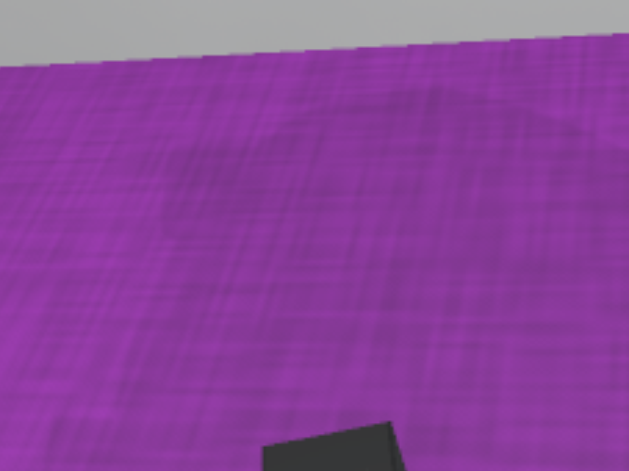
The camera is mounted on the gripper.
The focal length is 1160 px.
**Question:** What's the straight distance from the spot at pixel [284, 234] over to the spot at pixel [231, 356] in mm? Roughly is fine. Digits only.
**Answer:** 45

**Question:** What's the straight distance from the spot at pixel [627, 375] over to the spot at pixel [541, 214] in mm? Roughly is fine. Digits only.
**Answer:** 61

**Question:** What's the straight distance from the spot at pixel [95, 408] over to the spot at pixel [483, 322] in mm? Roughly is fine. Digits only.
**Answer:** 99

**Question:** What's the depth to the spot at pixel [284, 234] in mm? Roughly is fine. Digits only.
**Answer:** 327

**Question:** What's the distance to the spot at pixel [95, 408] from the camera position in mm? Roughly is fine. Digits only.
**Answer:** 296

